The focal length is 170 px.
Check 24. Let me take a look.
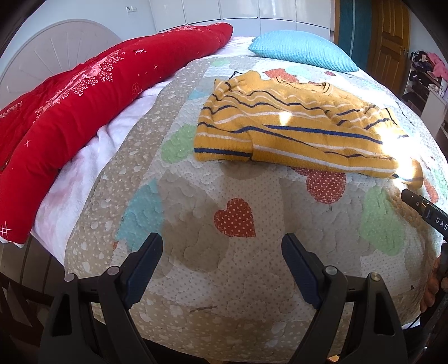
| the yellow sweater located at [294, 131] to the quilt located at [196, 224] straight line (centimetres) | 16.7 |
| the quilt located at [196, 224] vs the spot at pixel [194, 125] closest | quilt located at [196, 224] |
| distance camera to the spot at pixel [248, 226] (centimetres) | 16.0 |
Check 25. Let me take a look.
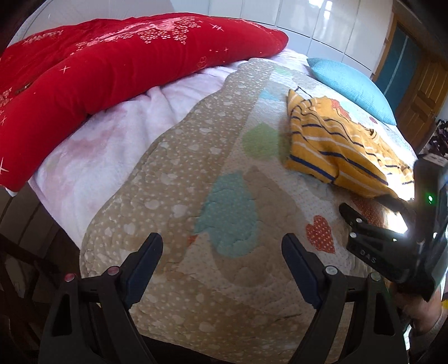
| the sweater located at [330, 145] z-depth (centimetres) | 19.6 |
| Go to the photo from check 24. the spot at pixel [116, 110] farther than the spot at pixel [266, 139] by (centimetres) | 15.9 |
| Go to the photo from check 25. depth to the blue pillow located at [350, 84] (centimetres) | 41.6 |
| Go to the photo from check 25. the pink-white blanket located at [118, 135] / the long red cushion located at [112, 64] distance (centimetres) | 12.9 |
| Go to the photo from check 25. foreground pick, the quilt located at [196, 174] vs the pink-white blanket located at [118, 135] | quilt |
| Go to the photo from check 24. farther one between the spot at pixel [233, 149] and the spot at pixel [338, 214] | spot at pixel [233, 149] |
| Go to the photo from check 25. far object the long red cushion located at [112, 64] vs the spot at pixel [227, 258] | long red cushion located at [112, 64] |
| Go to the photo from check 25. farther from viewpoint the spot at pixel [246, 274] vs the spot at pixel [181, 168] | spot at pixel [181, 168] |
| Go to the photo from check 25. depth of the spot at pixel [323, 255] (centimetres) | 14.4 |
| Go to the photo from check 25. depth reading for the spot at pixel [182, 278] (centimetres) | 12.2 |
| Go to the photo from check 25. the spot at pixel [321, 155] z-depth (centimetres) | 19.3 |
